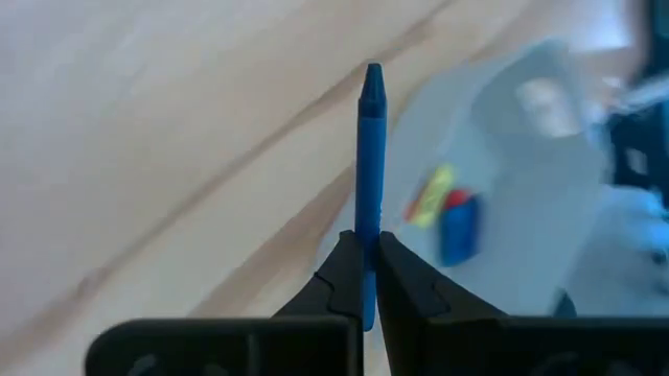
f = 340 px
The distance between the camera and the spot at 223,145 comes out to 6.7 inches.
The range from the camera to the spot at 82,273 is 5.7 inches.
Of the two, the spot at 184,122 and the spot at 294,64, the one nearest the camera is the spot at 184,122.
The spot at 21,241 appears at a camera distance of 5.2 inches.
Along the camera's viewing axis, the spot at 138,288 is 6.2 inches out.
In camera coordinates, the spot at 127,297 has a depth of 6.1 inches.
The straight-line distance between the spot at 82,273 and the spot at 127,297 is 0.9 inches.
